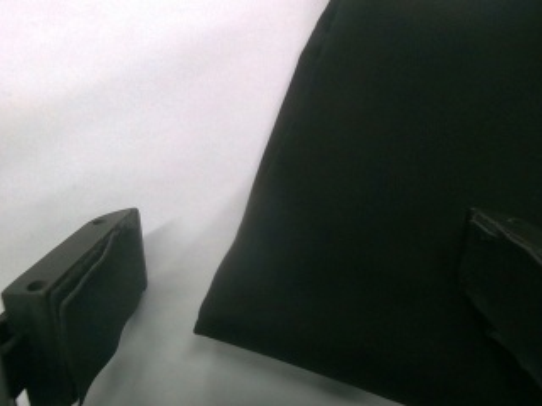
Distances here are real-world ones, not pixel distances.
From the point at 129,197, how far is the point at 446,117? A rough figure will do. Write numbers in words.
ninety-nine millimetres

From the point at 305,266, how far is the point at 160,322? A rough figure will do. Write numbers in words.
forty-one millimetres

From the point at 158,29, how far is the point at 243,95? A rough figure will do. Write numbers in words.
forty-two millimetres

Checking: how far is the point at 243,95 from my camera right now? A rough figure will do. Write numbers in words.
one hundred twenty-five millimetres

